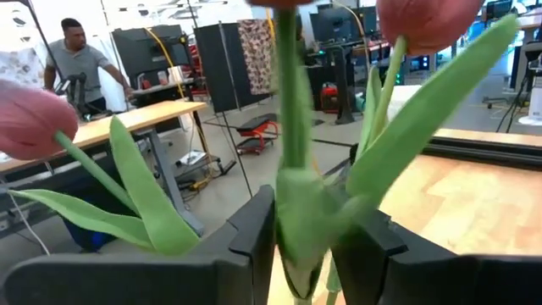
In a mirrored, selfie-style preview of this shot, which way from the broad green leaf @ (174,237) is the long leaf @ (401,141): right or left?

left

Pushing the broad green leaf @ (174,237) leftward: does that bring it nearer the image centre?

no

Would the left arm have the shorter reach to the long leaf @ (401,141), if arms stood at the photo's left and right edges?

no

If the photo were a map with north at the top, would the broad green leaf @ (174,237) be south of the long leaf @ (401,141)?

yes

